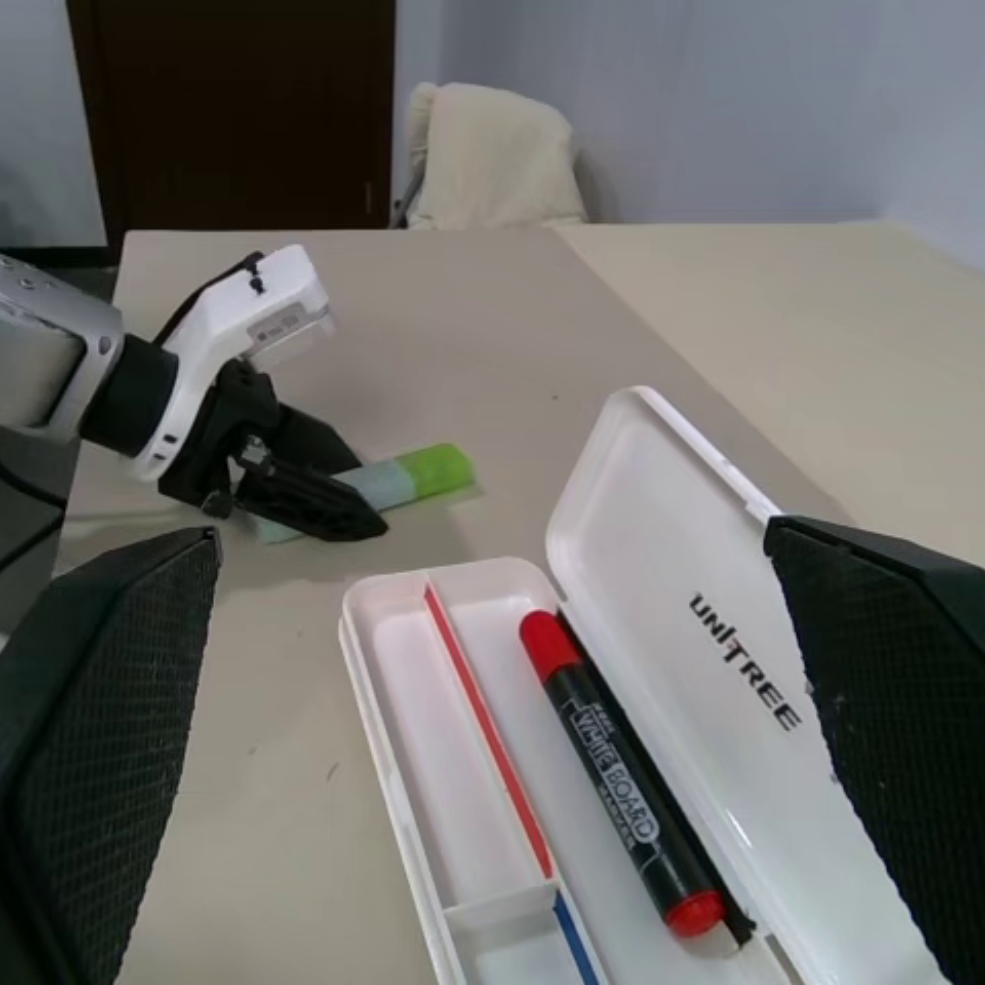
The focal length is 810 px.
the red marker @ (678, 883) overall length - 12 cm.
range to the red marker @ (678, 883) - 24 cm.
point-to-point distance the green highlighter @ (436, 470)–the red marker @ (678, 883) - 23 cm.
